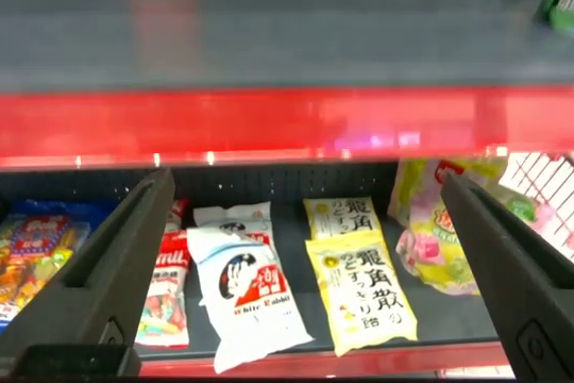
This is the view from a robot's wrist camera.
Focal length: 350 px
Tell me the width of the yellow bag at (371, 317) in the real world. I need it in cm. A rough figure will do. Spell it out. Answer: Twelve centimetres
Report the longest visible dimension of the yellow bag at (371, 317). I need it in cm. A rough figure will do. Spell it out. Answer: Eighteen centimetres
